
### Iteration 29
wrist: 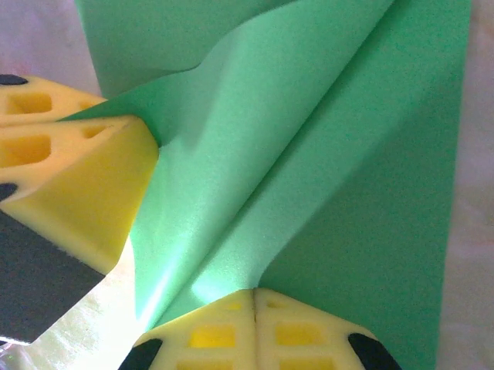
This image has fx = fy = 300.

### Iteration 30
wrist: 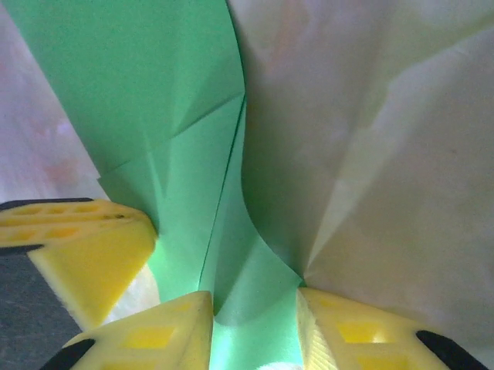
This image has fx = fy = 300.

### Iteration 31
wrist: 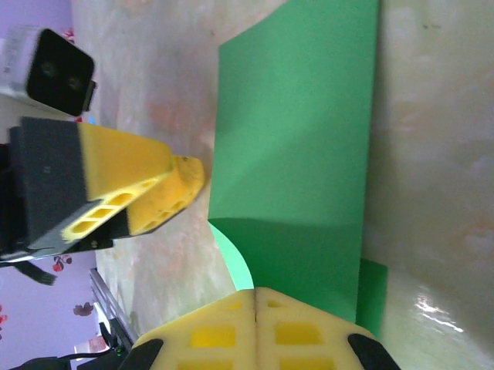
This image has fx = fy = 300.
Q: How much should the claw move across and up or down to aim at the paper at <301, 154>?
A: 2.0 centimetres to the right, 3.1 centimetres up
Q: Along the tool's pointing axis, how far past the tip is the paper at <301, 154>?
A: 5.0 centimetres
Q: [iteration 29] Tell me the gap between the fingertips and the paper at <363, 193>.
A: 5.0 centimetres
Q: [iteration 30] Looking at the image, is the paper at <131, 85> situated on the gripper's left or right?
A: left
